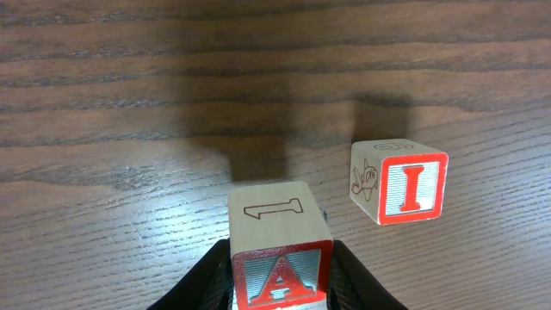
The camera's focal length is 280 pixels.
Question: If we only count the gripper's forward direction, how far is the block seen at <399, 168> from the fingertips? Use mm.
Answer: 27mm.

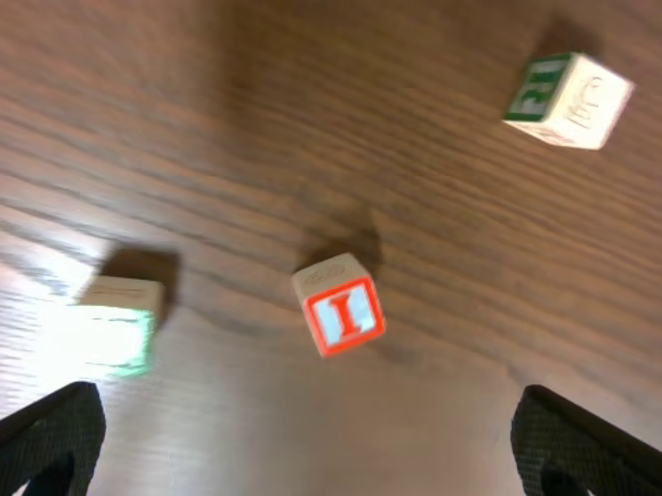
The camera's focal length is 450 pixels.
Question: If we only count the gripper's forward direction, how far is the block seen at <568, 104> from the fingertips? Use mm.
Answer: 118mm.

